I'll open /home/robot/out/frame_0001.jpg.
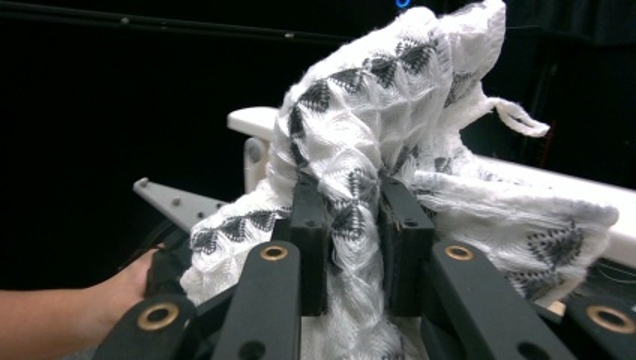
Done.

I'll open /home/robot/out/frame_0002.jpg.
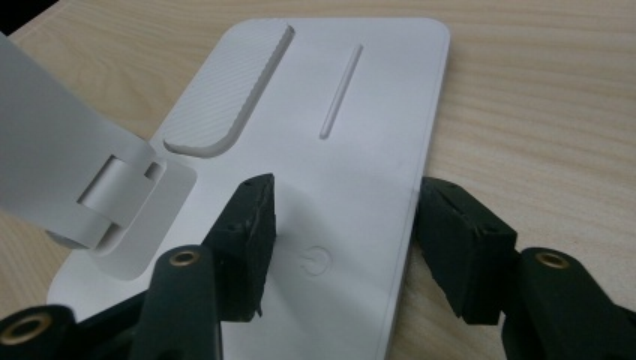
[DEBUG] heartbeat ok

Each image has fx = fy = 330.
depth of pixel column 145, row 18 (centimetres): 27.5
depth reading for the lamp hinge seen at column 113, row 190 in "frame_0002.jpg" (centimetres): 10.5
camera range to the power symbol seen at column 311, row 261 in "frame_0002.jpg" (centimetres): 10.3
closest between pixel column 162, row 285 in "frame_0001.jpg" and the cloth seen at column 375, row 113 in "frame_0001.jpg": cloth seen at column 375, row 113 in "frame_0001.jpg"
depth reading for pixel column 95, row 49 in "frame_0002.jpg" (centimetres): 26.7
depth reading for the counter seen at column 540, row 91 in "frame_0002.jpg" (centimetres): 13.1
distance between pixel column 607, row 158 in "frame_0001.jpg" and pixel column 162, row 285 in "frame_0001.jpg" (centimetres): 209.6
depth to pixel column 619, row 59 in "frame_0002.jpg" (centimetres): 13.0
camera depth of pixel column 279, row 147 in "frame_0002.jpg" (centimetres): 13.0
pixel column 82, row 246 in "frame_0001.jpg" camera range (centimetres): 108.4
